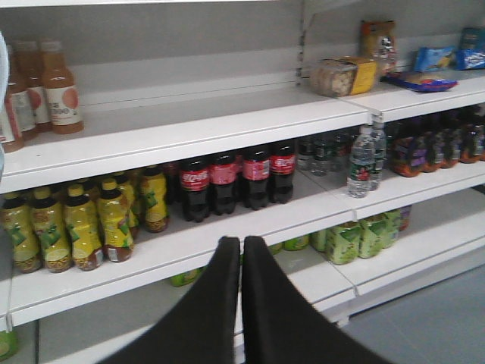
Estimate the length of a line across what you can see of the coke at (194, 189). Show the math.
Physical size ≈ 6.6 cm
Endpoints: (182, 189), (207, 189)
Size in the image = 207 − 182 = 25 px
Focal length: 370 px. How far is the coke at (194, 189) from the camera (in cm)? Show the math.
Depth = focal length × physical size / size in the image = 370 × 6.6 / 25 = 97.7 cm
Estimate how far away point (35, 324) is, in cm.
103.8
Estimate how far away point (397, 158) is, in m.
1.278
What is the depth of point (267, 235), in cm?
99.4
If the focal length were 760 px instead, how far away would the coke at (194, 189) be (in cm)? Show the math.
Depth = focal length × physical size / size in the image = 760 × 6.6 / 25 = 200.6 cm
